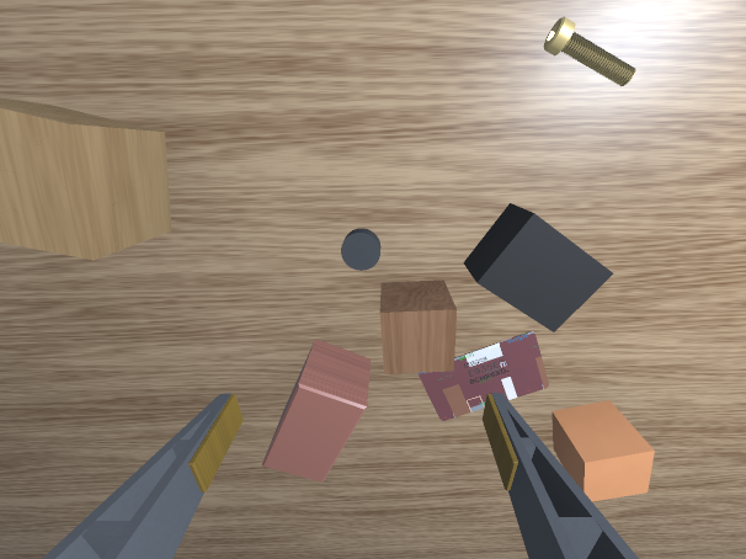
Query: How far does the camera sit from the block at x=534, y=267?
Result: 15.7 centimeters.
Query: Wrist camera view: which way, up or down, to aim the gripper at the bolt at x=586, y=52?
Result: Up.
Query: In the wrist-mounted camera's frame, is an up or a down shift needed to point at the block at x=602, y=451?
Result: Down.
Query: Does the block at x=320, y=411 lie left or right of the jaws?
Result: Left.
Query: What's the approach distance from the fingertips to the block at x=602, y=451?
Result: 5.1 centimeters.
Query: How far in the gripper's pointing direction does the card at x=488, y=374 lie beyond the fingertips?
Result: 8.9 centimeters.
Query: Which gripper-frame move puts the fingers right at the cube at x=417, y=326?
Result: Right by 2.5 centimeters, then up by 0.1 centimeters, then forward by 5.2 centimeters.
